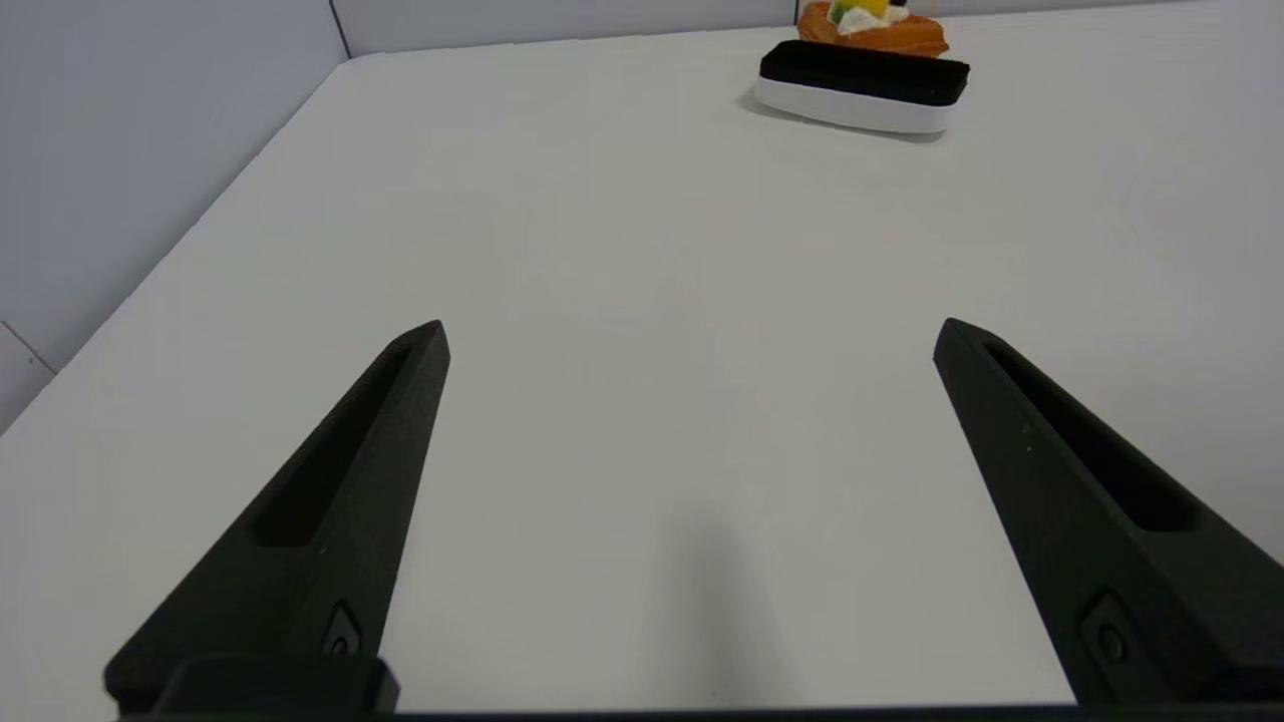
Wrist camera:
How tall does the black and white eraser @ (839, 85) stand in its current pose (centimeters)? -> 3.1 centimetres.
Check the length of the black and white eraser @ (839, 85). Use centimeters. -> 12.3 centimetres.
